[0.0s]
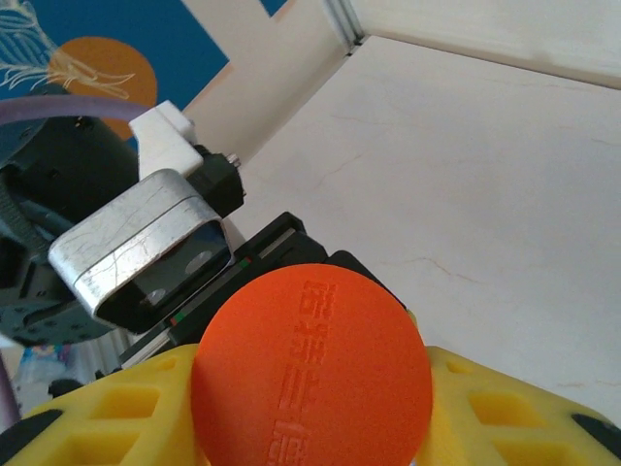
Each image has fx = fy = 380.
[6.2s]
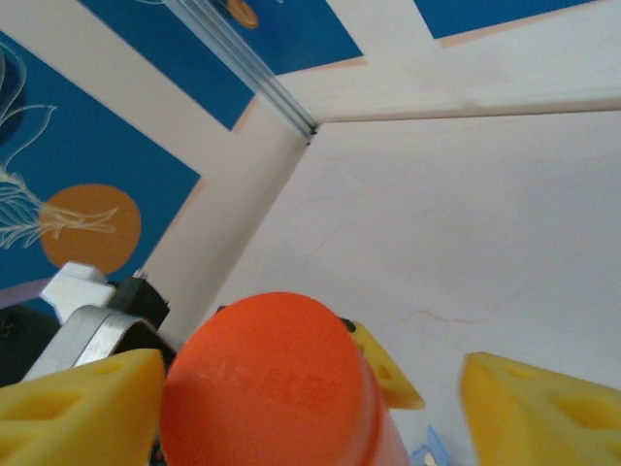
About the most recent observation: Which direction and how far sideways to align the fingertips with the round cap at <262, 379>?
For the round cap at <262, 379>: 0.012 m left.

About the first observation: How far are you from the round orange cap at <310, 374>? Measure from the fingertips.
Around 0.022 m, I'd say.

